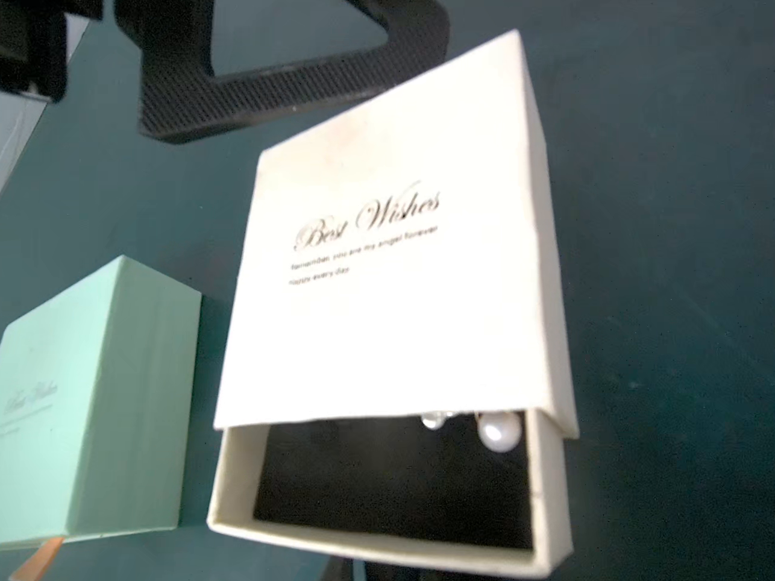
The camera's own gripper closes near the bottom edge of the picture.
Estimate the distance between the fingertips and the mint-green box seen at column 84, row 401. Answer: 4.5 inches, roughly.
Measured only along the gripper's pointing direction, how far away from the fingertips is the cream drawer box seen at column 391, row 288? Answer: About 0.9 inches along the axis.
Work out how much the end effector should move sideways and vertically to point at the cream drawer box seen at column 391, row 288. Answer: Adjust 0.1 inches to the right and 2.3 inches up.
